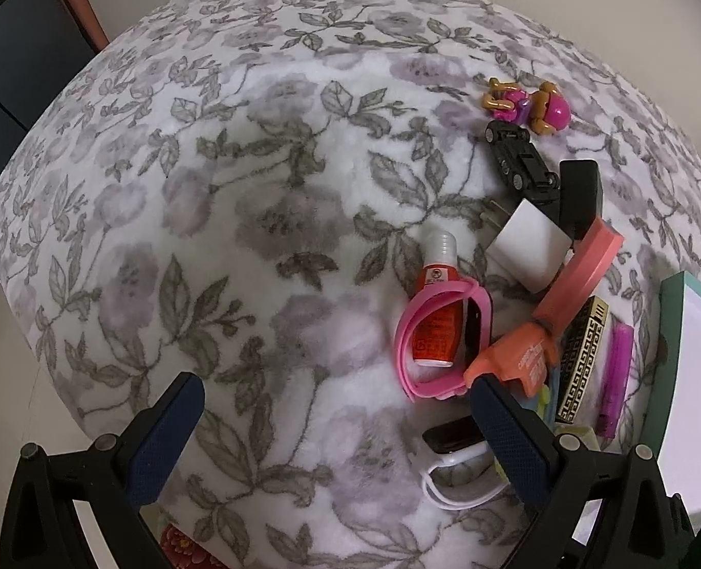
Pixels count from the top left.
<question>Find which of the spot at pixel 302,422 and the spot at pixel 102,178 lies farther from the camera.
1: the spot at pixel 102,178
2: the spot at pixel 302,422</question>
<answer>1</answer>
<question>I'd like to know the distance between the spot at pixel 235,405 and the spot at pixel 285,546.
1: 54mm
2: 96mm
3: 30mm
4: 169mm</question>
<answer>2</answer>
<question>Where along the depth axis is the spot at pixel 261,217, counting from the camera?
1: 118mm
2: 71mm
3: 196mm
4: 43mm</question>
<answer>3</answer>
<question>Check whether the distance from the camera to the spot at pixel 235,405 exceeds 100mm.
1: Yes
2: No</question>
<answer>1</answer>
<question>Of the spot at pixel 315,47 and the spot at pixel 285,546, which sits deeper in the scene?
1: the spot at pixel 315,47
2: the spot at pixel 285,546</question>
<answer>1</answer>
<question>Find the distance between the spot at pixel 315,47 and the spot at pixel 261,217.
1: 954mm
2: 445mm
3: 208mm</question>
<answer>3</answer>
